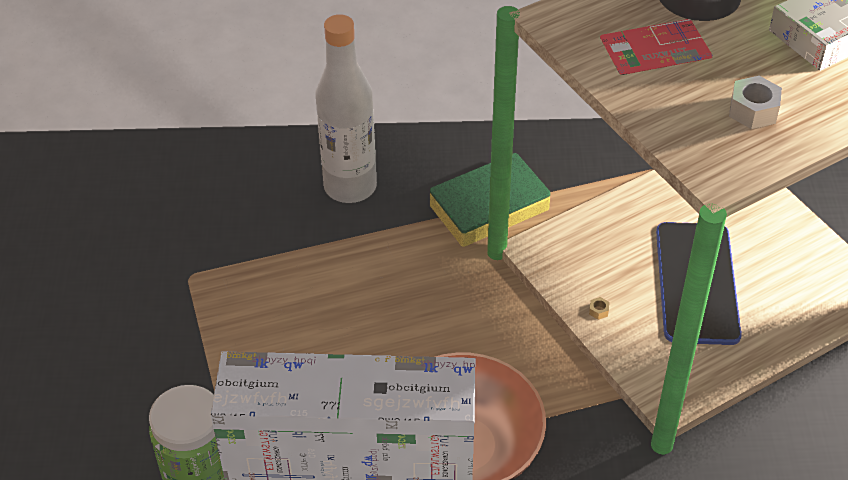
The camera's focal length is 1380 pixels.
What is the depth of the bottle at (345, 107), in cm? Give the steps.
Physical size ≈ 5.8 cm
Edges: (317, 110), (372, 106)
Apparent size = √((372 − 317)² + (110 − 106)²) = 55 px
Depth = focal length × physical size ÷ apparent size = 1380 × 5.8 ÷ 55 = 145.5 cm
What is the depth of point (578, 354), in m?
1.391
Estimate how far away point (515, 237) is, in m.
1.478
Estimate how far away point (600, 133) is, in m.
1.603
